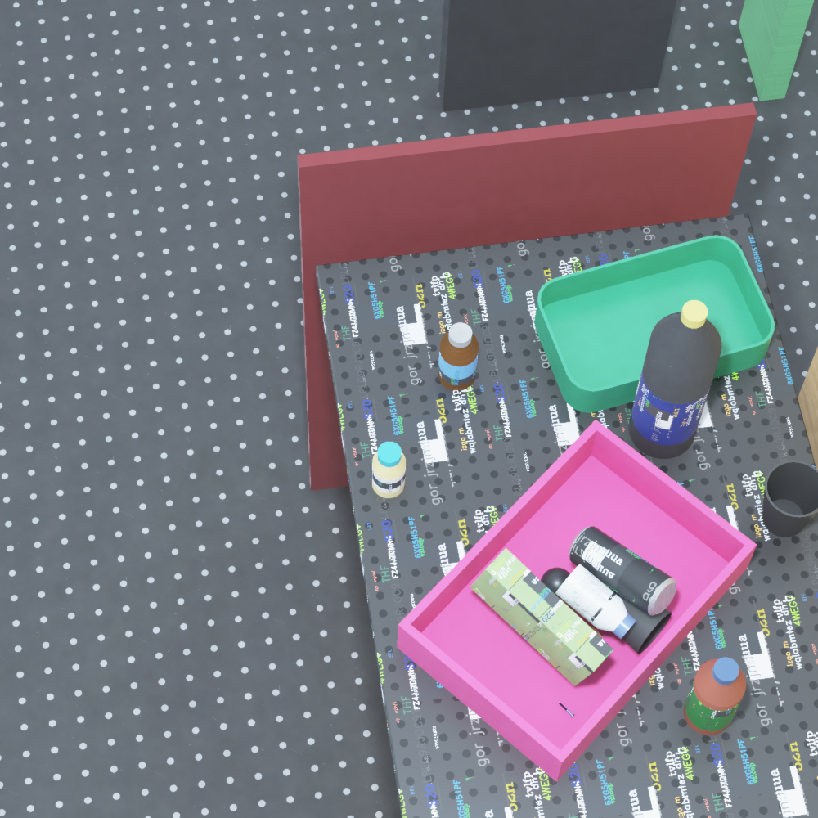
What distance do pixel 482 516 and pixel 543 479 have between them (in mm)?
107

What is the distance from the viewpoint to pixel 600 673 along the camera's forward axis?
2.70 meters

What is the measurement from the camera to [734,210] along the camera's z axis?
13.393ft

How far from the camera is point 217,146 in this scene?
4.12 meters

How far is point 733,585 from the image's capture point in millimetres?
2764

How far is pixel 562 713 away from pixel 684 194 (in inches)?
32.83

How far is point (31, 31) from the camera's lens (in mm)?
4234

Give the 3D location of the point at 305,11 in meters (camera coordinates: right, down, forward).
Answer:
(-0.203, -0.780, 4.272)

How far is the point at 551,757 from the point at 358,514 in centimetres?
42.1

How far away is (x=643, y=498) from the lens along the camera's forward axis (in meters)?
2.81

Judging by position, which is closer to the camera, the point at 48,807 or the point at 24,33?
the point at 48,807

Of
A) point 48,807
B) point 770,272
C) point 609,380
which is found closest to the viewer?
point 609,380

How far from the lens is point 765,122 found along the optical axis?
4.18m

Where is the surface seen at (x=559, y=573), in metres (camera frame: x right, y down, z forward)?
(0.189, 0.206, 2.717)

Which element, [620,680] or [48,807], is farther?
[48,807]

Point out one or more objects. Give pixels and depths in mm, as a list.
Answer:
- bin (625,308): 2944 mm
- cup (790,497): 2812 mm

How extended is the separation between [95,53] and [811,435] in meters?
1.61

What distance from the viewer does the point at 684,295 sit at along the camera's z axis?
9.698 feet
